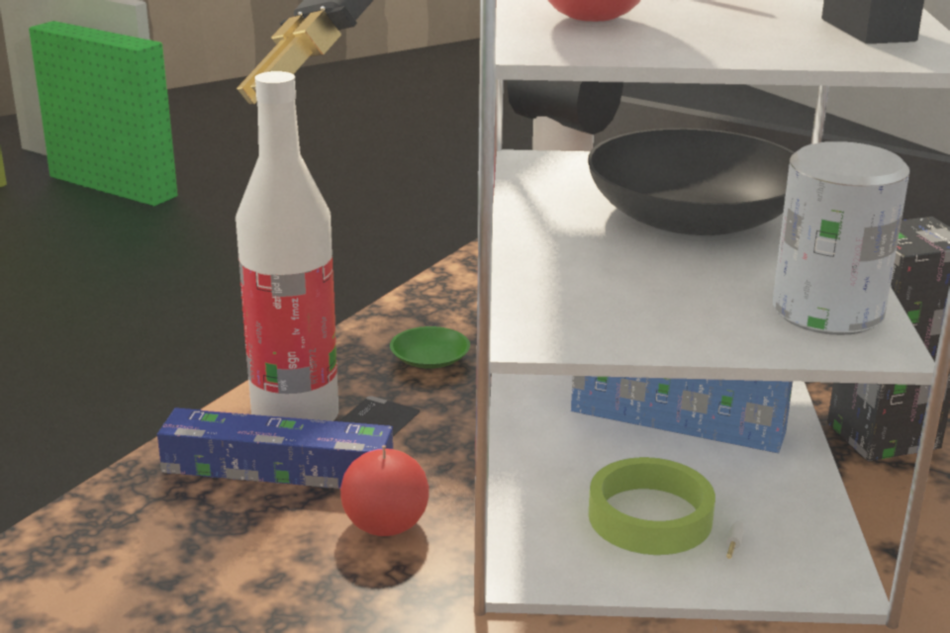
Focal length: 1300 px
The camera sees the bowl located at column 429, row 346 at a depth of 1245 millimeters.
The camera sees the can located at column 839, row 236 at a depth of 817 millimeters.
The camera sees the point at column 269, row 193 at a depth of 1024 millimeters.
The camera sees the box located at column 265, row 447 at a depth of 1029 millimeters.
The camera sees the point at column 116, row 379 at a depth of 2608 millimeters.
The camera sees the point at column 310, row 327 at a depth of 1071 millimeters.
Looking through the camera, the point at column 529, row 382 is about 1176 millimeters away.
